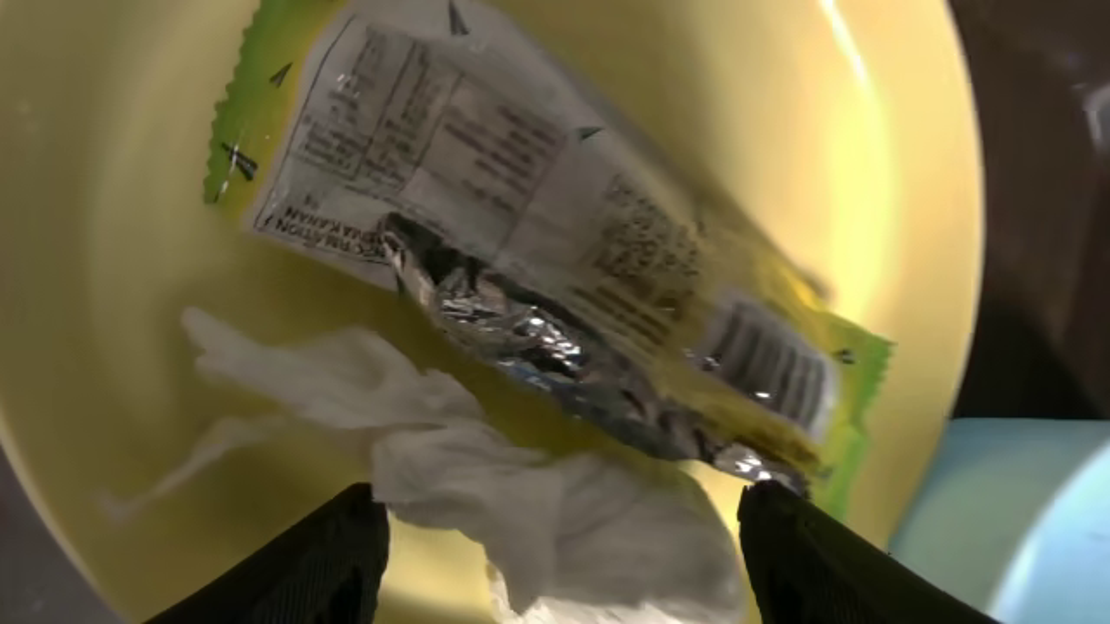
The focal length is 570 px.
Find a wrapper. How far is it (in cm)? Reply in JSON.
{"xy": [425, 156], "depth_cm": 8.3}
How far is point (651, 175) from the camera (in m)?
0.093
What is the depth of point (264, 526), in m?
0.094
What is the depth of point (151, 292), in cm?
8.5
